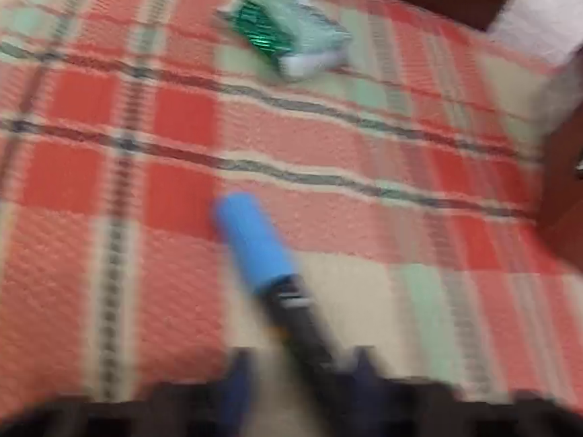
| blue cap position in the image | (255, 241) |
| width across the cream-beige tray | Cream-beige tray not found. |
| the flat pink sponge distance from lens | Flat pink sponge not visible. |
